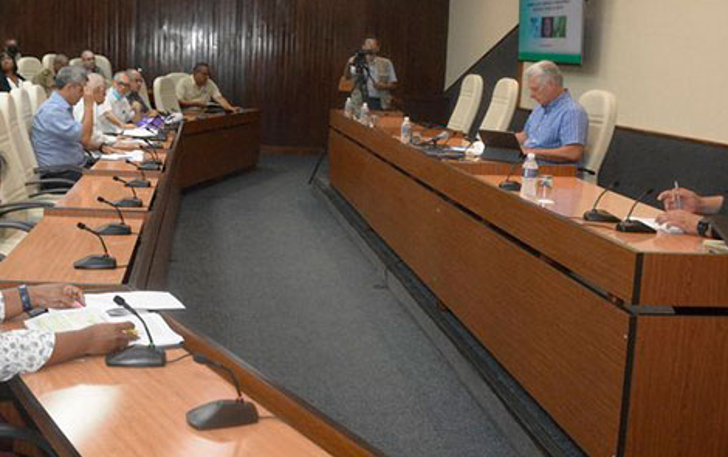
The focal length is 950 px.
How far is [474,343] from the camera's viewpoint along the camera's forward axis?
4.30 meters

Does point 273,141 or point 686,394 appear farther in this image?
point 273,141

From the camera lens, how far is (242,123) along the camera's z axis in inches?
412

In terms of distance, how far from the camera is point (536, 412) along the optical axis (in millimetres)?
3410

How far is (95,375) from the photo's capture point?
205cm

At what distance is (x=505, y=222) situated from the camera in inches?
151

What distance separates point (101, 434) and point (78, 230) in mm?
1827

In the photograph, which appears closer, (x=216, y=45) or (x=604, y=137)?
(x=604, y=137)

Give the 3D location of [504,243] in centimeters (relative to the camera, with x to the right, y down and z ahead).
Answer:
(56, 6, 381)

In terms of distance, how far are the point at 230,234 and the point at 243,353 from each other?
9.58ft

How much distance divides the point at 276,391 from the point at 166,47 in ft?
37.9

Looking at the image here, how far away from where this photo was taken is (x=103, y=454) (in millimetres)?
1655

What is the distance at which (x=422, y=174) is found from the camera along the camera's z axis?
17.7ft

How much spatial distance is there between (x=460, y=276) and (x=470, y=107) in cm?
483

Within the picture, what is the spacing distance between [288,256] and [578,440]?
374 centimetres

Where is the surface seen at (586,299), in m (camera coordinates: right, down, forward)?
(0.69, 0.22, 2.98)

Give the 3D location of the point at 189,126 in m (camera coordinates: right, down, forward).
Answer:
(-1.61, -0.94, 8.79)

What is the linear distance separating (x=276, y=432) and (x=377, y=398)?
2.10 m

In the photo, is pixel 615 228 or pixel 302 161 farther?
pixel 302 161

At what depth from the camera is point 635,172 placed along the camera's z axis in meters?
7.16

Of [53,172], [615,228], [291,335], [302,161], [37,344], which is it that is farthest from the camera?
[302,161]

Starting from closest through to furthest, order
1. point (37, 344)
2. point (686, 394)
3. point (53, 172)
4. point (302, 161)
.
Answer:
point (37, 344) → point (686, 394) → point (53, 172) → point (302, 161)

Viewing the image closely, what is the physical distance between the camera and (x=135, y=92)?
9642mm
